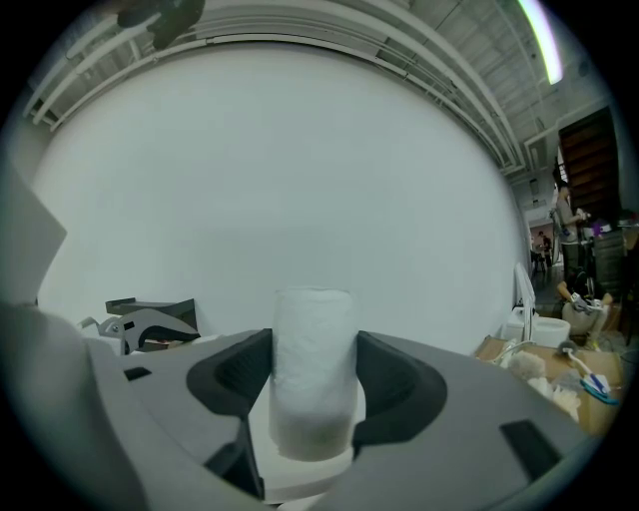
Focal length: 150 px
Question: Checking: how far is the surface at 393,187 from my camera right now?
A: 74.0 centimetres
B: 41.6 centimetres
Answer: B

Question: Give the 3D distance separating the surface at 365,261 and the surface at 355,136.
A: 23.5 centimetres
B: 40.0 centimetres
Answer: B

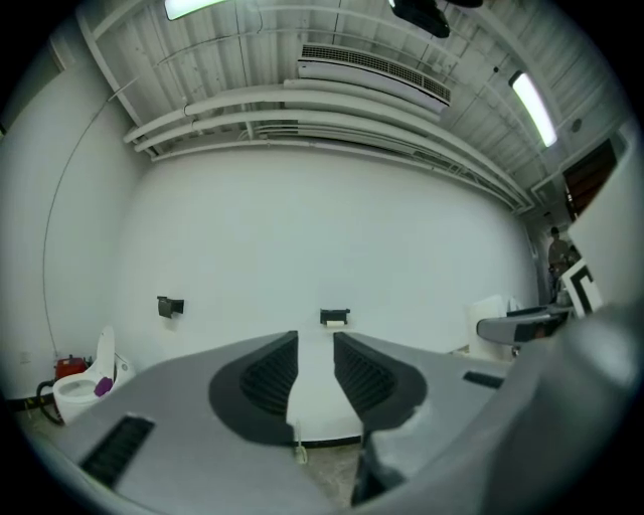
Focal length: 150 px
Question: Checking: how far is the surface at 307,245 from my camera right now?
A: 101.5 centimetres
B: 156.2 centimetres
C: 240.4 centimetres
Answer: A

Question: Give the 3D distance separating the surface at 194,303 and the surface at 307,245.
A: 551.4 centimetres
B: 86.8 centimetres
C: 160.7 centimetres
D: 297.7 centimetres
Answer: B

